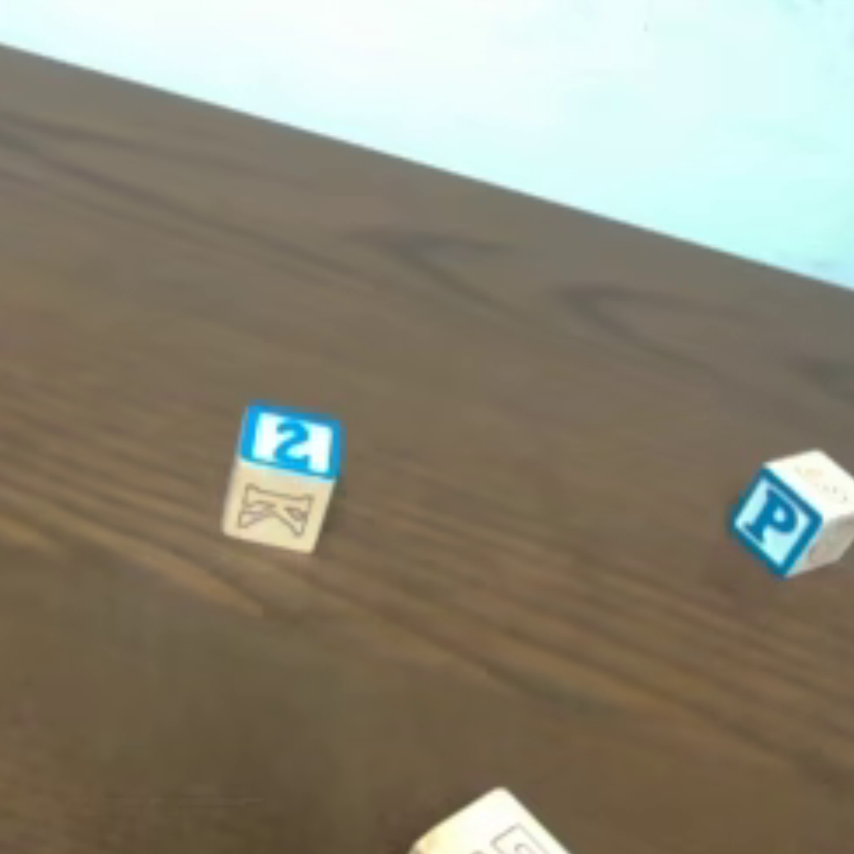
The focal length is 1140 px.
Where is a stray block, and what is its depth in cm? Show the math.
Position in the image: (288, 442)
Edges: (267, 545), (298, 415)
Apparent span = sqrt((298 - 267)^2 + (545 - 415)^2) = 134 px
Actual span: about 4.0 cm
Distance = focal length * actual span / apparent span = 1140 * 4.0 / 134 = 34.0 cm
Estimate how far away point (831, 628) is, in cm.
37.4
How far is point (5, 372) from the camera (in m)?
0.387
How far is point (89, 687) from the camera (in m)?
0.294
